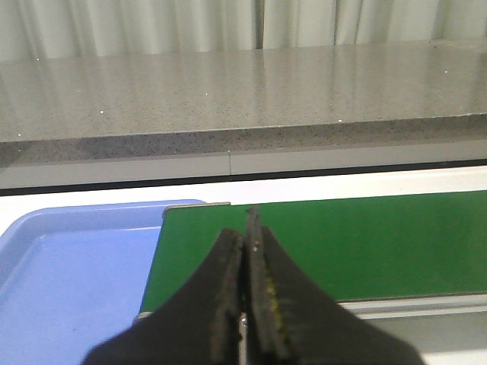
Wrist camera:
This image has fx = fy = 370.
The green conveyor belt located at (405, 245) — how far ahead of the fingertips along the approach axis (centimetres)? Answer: Around 21.5 centimetres
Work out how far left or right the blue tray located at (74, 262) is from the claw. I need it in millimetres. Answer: Left by 198 millimetres
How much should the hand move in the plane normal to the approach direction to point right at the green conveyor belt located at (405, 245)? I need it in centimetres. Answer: Right by 15.9 centimetres, down by 12.6 centimetres
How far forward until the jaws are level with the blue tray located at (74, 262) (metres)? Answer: Around 0.291 metres
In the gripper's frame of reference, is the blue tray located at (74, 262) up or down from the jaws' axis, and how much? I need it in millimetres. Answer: Down by 194 millimetres
